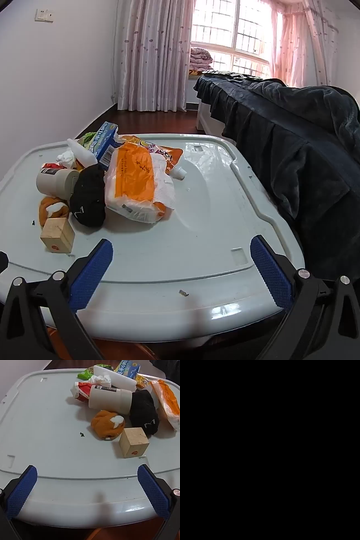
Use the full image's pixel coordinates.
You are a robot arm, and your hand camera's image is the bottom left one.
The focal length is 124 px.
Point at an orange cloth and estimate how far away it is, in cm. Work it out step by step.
Location: (107, 424)
Edges: (100, 438), (113, 412)
Apparent size = sqrt((113 - 100)^2 + (438 - 412)^2) = 29 px
Physical size ≈ 5.1 cm
Depth = focal length * physical size / apparent size = 124 * 5.1 / 29 = 21.8 cm
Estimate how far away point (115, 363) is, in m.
1.53
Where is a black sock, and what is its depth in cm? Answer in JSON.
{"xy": [144, 411], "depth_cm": 20.1}
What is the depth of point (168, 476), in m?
0.17
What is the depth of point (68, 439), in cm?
21.2
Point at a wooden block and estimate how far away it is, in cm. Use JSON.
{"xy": [134, 445], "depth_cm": 16.9}
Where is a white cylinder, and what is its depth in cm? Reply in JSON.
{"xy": [110, 399], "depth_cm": 21.0}
